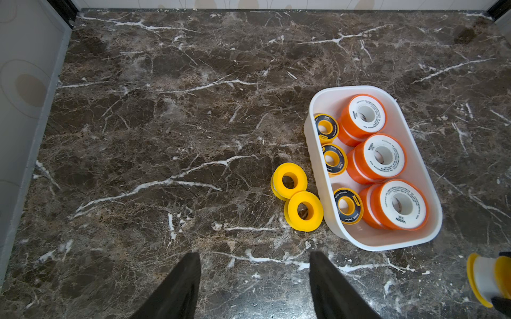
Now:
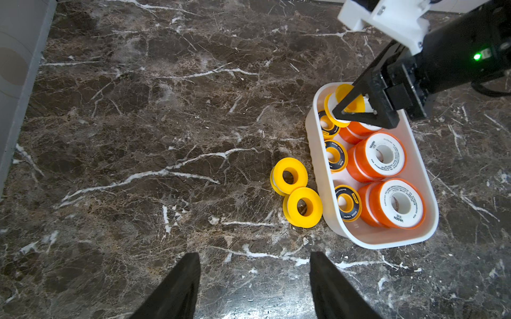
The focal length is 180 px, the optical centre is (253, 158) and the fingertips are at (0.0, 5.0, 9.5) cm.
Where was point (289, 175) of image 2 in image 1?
[289, 180]
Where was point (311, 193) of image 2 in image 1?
[311, 197]
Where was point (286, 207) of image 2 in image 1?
[287, 211]
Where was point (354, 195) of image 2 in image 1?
[355, 197]
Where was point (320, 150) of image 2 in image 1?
[317, 155]
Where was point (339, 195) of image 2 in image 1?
[340, 198]
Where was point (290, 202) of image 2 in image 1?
[290, 206]
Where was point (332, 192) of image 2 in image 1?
[330, 195]
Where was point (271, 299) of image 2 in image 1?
[275, 303]
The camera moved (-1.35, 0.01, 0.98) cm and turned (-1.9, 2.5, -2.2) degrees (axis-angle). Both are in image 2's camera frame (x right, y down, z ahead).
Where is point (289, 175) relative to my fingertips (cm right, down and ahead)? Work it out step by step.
Same point in image 1: (289, 180)
Lens distortion: small
Without the rotation = (289, 180) rotated by (1.9, -2.5, 2.2) degrees = (280, 175)
Parallax in x = 280 - 289 = -9 px, too small to triangulate
Depth by eye: about 31.7 cm
Right of the camera: about 6.3 cm
Down from the camera: about 2.8 cm
From the fingertips = (right, down, depth) - fingertips = (6.3, 2.8, 31.7) - (0.0, 5.0, 9.5) = (6.3, -2.2, 22.2) cm
If I closed now, would that point be between the fingertips? no
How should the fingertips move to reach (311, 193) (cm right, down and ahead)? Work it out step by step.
Same point in image 1: (311, 197)
Lens distortion: small
Without the rotation = (311, 197) rotated by (1.9, -2.5, 2.2) degrees = (301, 192)
Parallax in x = 301 - 311 = -10 px
Pixels from centre = 301 - 253 = 48 px
Depth = (focal length * move right - pixels from centre * move ahead) / parallax = (180 * (-1.35) - 48 * 0.98) / (-10) = (-243 - 47.04) / (-10) = -290.04 / (-10) = 29.0 cm
Right of the camera: about 9.4 cm
Down from the camera: about 5.2 cm
From the fingertips = (right, down, depth) - fingertips = (9.4, 5.2, 29.0) - (0.0, 5.0, 9.5) = (9.4, 0.2, 19.5) cm
If I closed now, would that point be between the fingertips? no
